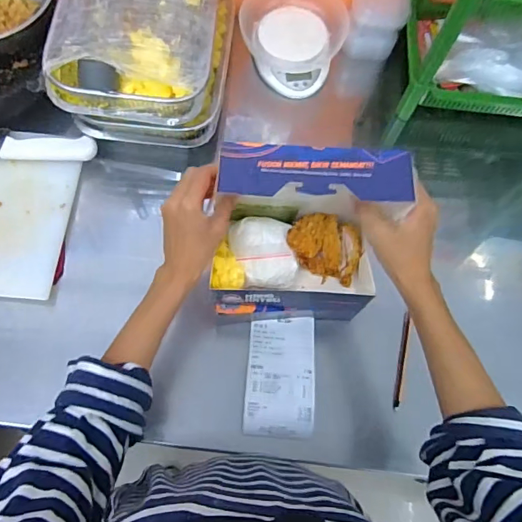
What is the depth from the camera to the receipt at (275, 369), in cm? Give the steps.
Edges: (281, 317), (278, 436)
True size parallel to the image plane ≈ 14.2 cm
Apparent size = √((281 − 278)² + (436 − 317)²) = 119 px
Focal length ≈ 460 px
Depth = focal length × true size / apparent size = 460 × 14.2 / 119 = 54.9 cm
